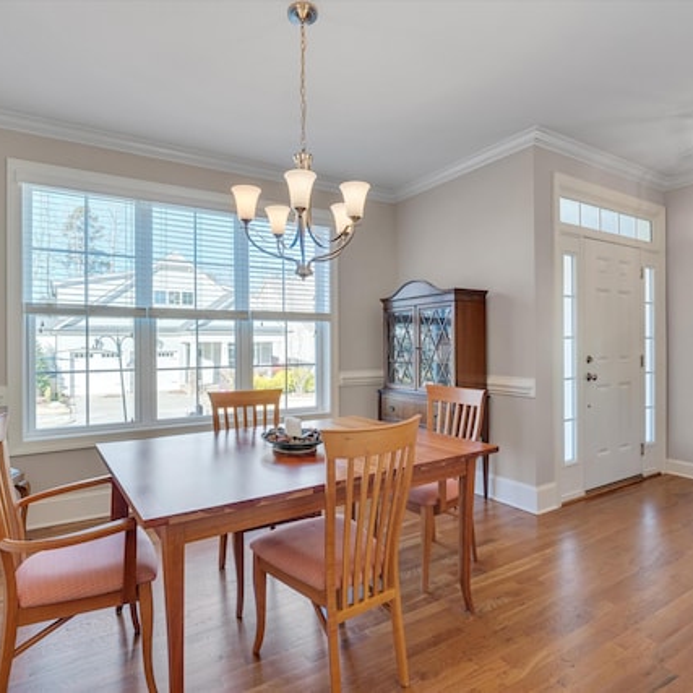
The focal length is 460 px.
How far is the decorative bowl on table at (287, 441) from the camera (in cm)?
209.8
